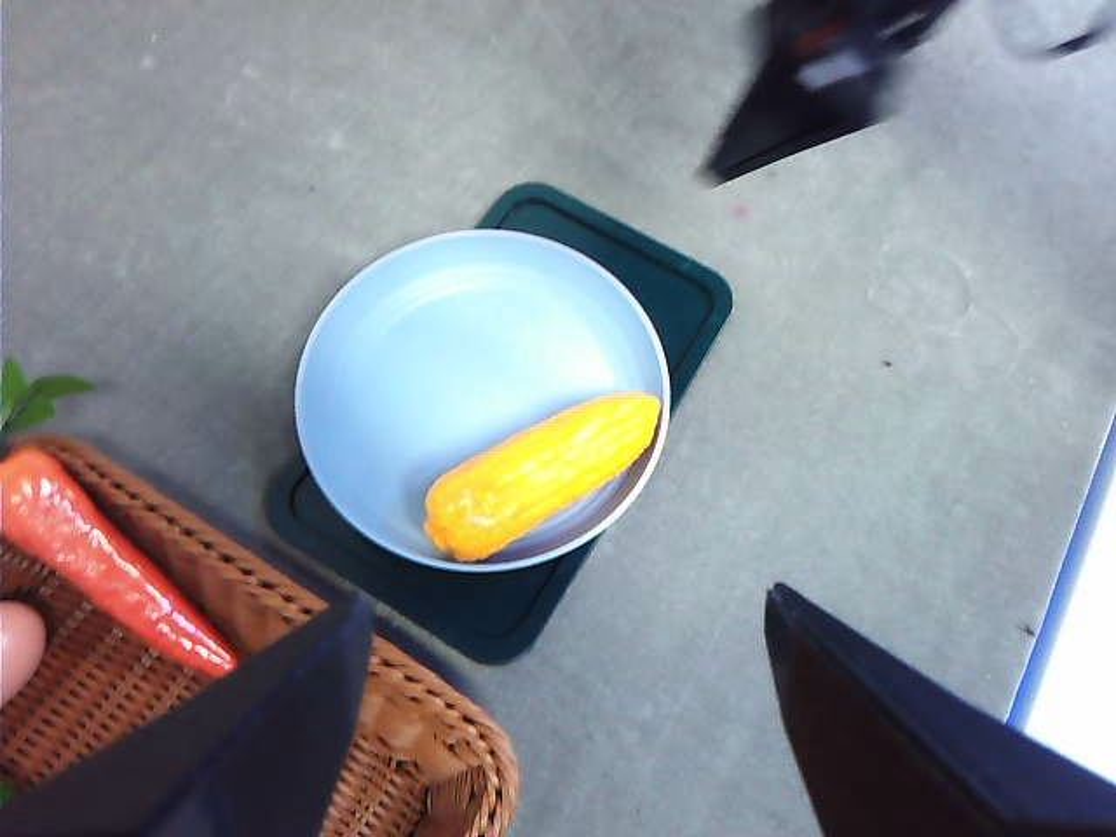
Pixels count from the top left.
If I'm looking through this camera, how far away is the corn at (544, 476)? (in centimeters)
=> 40.4 cm
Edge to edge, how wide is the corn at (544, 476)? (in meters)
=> 0.046 m
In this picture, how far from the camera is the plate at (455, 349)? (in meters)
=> 0.474 m
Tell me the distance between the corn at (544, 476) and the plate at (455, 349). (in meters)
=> 0.114 m
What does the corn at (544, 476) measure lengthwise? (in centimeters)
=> 14.2 cm
